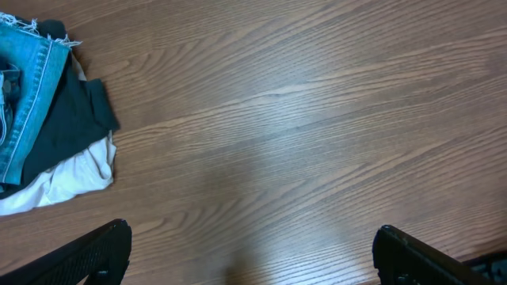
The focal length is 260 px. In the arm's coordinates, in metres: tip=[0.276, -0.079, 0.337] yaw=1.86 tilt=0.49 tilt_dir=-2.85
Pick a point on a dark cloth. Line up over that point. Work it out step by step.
Dark cloth: at (80, 122)
Where the gripper would land: (253, 170)
Gap right in the picture: about -0.269 m
Gap up in the picture: about 0.074 m
Picture right, in the arm's axes = (cos(yaw), sin(yaw)) = (cos(1.86), sin(1.86)) = (-0.285, 0.958)
Picture up, in the arm's axes = (-sin(yaw), cos(yaw)) = (-0.958, -0.285)
Move = gap right * picture right + gap up * picture up = -0.269 * (-0.285, 0.958) + 0.074 * (-0.958, -0.285) = (0.006, -0.279) m
Goal = tip + move = (0.276, -0.079) + (0.006, -0.279) = (0.282, -0.358) m
Distance to move = sqrt(0.006^2 + (-0.279)^2) = 0.279 m
Already lined up (within 0.02 m)? 0.279 >= 0.02, so no
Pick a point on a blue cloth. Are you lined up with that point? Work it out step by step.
Blue cloth: at (30, 51)
Where the gripper would land: (253, 170)
Gap right in the picture: about -0.316 m
Gap up in the picture: about 0.168 m
Picture right, in the arm's axes = (cos(yaw), sin(yaw)) = (cos(1.86), sin(1.86)) = (-0.285, 0.958)
Picture up, in the arm's axes = (-sin(yaw), cos(yaw)) = (-0.958, -0.285)
Move = gap right * picture right + gap up * picture up = -0.316 * (-0.285, 0.958) + 0.168 * (-0.958, -0.285) = (-0.071, -0.351) m
Goal = tip + move = (0.276, -0.079) + (-0.071, -0.351) = (0.205, -0.430) m
Distance to move = sqrt((-0.071)^2 + (-0.351)^2) = 0.358 m
Lined up (within 0.02 m)? 0.358 >= 0.02, so no
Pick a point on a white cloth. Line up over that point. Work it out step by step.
White cloth: at (81, 174)
Where the gripper would land: (253, 170)
Gap right in the picture: about -0.274 m
Gap up in the picture: about -0.009 m
Picture right, in the arm's axes = (cos(yaw), sin(yaw)) = (cos(1.86), sin(1.86)) = (-0.285, 0.958)
Picture up, in the arm's axes = (-sin(yaw), cos(yaw)) = (-0.958, -0.285)
Move = gap right * picture right + gap up * picture up = -0.274 * (-0.285, 0.958) + (-0.009) * (-0.958, -0.285) = (0.087, -0.260) m
Goal = tip + move = (0.276, -0.079) + (0.087, -0.260) = (0.363, -0.339) m
Distance to move = sqrt(0.087^2 + (-0.260)^2) = 0.274 m
Already lined up (within 0.02 m)? 0.274 >= 0.02, so no
